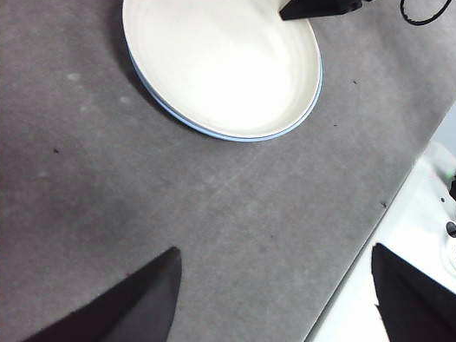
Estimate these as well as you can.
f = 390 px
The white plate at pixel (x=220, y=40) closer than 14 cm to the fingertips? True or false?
False.

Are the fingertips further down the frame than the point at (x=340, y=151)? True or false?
True.

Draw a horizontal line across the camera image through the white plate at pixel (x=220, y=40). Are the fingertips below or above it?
Below.

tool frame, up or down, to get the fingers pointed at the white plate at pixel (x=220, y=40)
Up.

